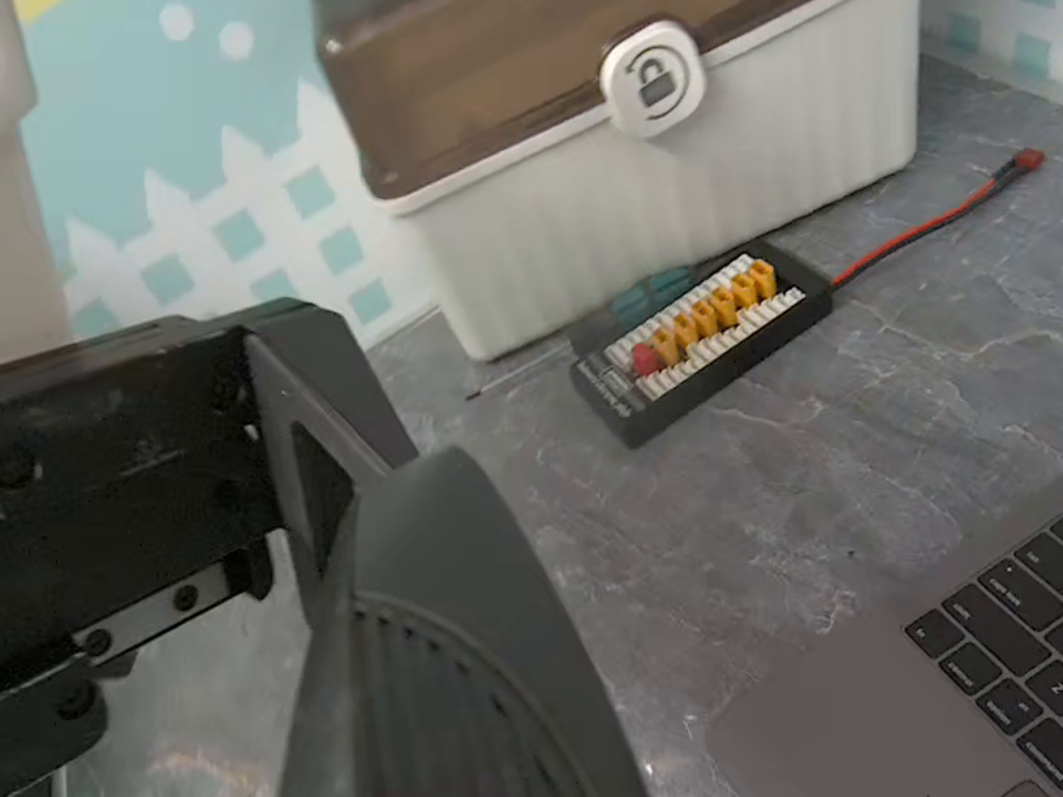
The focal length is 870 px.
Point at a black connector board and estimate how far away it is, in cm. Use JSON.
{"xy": [633, 399], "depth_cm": 49.9}
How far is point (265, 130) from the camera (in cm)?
61.3
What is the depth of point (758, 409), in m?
0.485
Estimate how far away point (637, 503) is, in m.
0.473
